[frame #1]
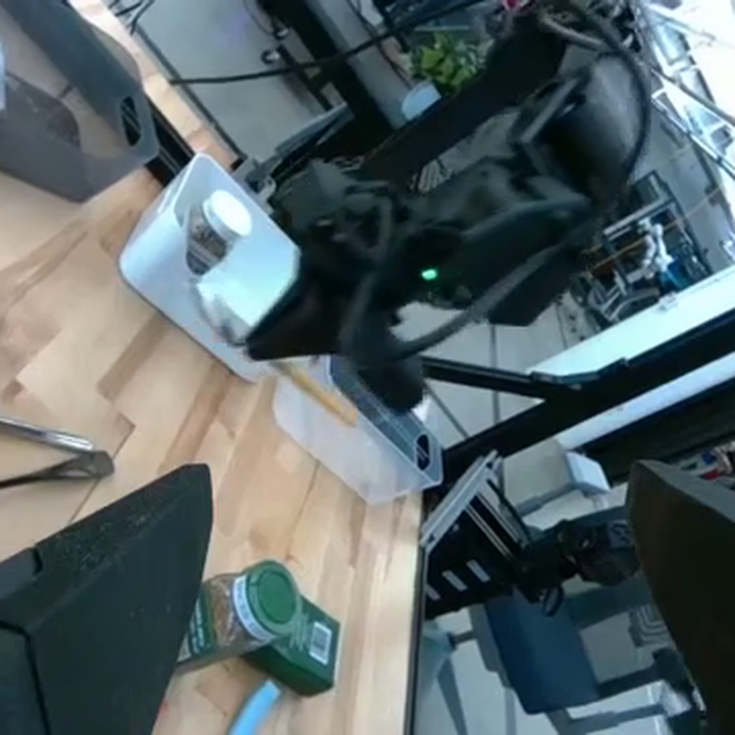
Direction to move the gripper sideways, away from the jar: right.
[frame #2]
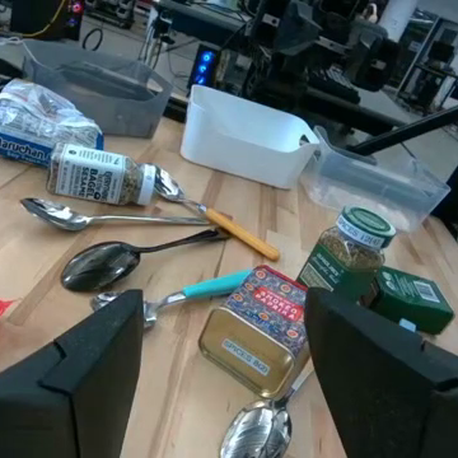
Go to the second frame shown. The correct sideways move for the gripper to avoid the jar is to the right.
